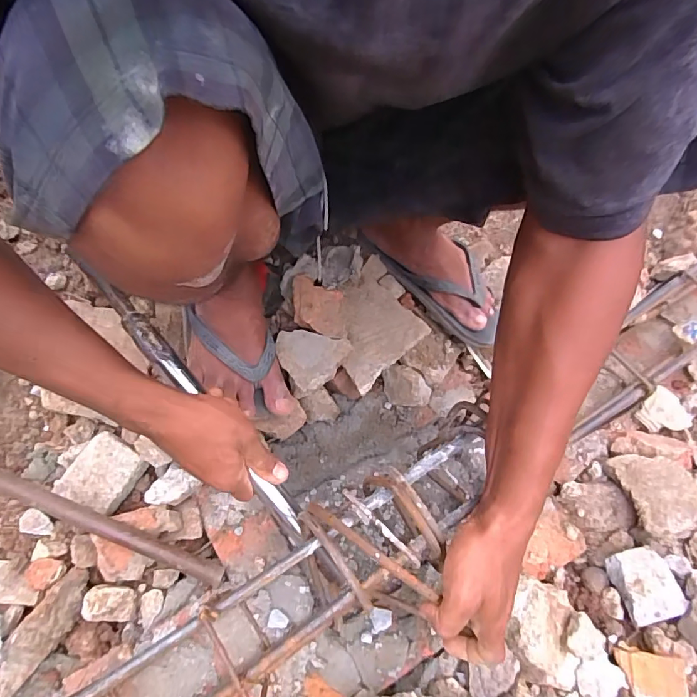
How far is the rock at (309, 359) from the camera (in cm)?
59.8
